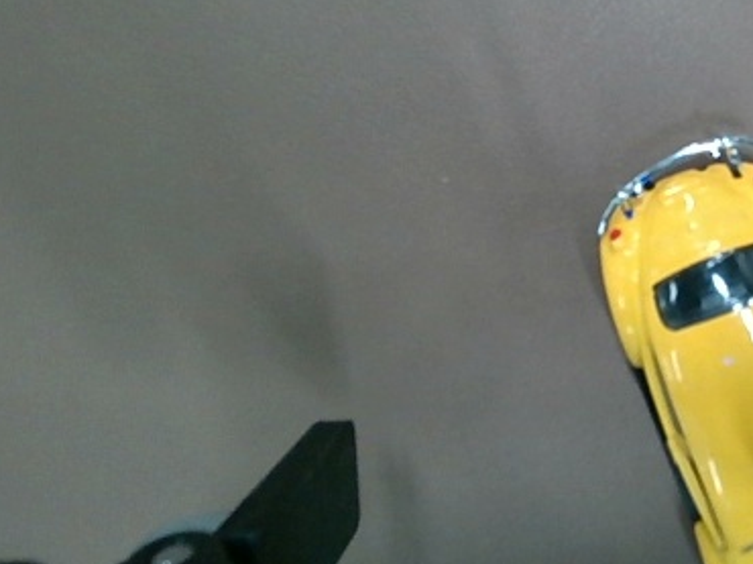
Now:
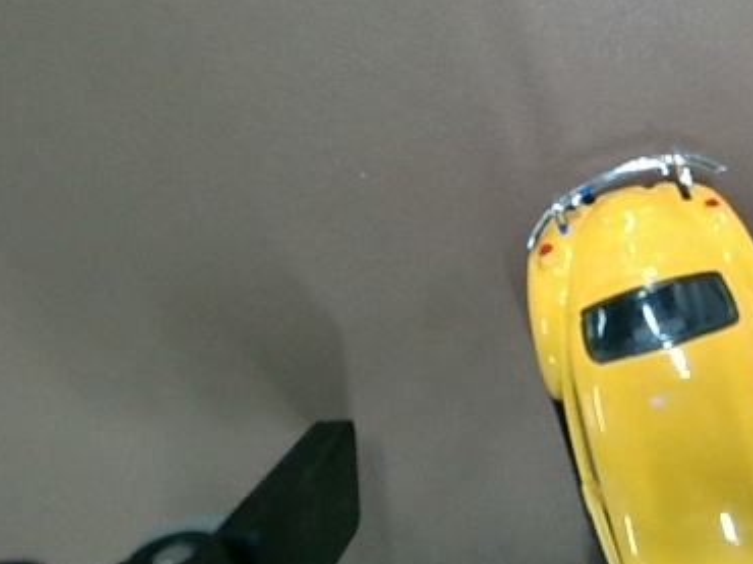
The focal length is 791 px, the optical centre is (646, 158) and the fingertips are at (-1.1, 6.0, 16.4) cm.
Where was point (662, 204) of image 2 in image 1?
[716, 184]
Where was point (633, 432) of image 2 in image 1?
[710, 389]
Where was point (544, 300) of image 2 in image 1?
[618, 278]
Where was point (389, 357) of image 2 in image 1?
[472, 339]
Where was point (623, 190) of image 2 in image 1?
[679, 174]
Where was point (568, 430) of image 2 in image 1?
[650, 392]
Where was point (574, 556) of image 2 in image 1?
[663, 508]
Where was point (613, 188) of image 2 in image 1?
[670, 173]
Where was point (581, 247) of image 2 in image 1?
[647, 229]
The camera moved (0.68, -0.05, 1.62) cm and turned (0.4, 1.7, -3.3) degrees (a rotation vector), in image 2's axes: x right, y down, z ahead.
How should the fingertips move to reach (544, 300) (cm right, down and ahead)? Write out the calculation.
Match in image 1: (618, 278)
Lens distortion: small
Without the rotation = (618, 278) rotated by (-0.4, -1.7, 3.3) degrees = (587, 281)
Disparity in x = 587 - 544 = 43 px
Pixels from centre = 587 - 646 = -59 px
Depth = (focal length × move right - pixels from centre × move ahead) / disparity = (791 × 0.68 - (-59) × 1.62) / 43 = (537.88 - (-95.58)) / 43 = 633.46 / 43 = 14.7 cm
Right of the camera = (x - centre x) × depth / focal length = (544 - 646) × 14.7 / 791 = -1.9 cm
Down from the camera = (y - centre y) × depth / focal length = (300 - 158) × 14.7 / 791 = 2.6 cm
From the fingertips = (right, down, depth) - fingertips = (-1.9, 2.6, 14.7) - (-1.1, 6.0, 16.4) = (-0.8, -3.4, -1.7) cm
Between the fingers? no
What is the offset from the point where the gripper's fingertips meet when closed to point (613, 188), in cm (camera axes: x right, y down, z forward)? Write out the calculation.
Match in image 1: (670, 173)
Lens distortion: small
Without the rotation = (670, 173) rotated by (-0.4, -1.7, 3.3) degrees = (645, 179)
Disparity in x = 645 - 613 = 32 px
Pixels from centre = 645 - 646 = -1 px
Depth = (focal length × move right - pixels from centre × move ahead) / disparity = (791 × 0.68 - (-1) × 1.62) / 32 = (537.88 - (-1.62)) / 32 = 539.5 / 32 = 16.9 cm
Right of the camera = (x - centre x) × depth / focal length = (613 - 646) × 16.9 / 791 = -0.7 cm
Down from the camera = (y - centre y) × depth / focal length = (188 - 158) × 16.9 / 791 = 0.6 cm
From the fingertips = (right, down, depth) - fingertips = (-0.7, 0.6, 16.9) - (-1.1, 6.0, 16.4) = (0.4, -5.4, 0.5) cm
Between the fingers? no
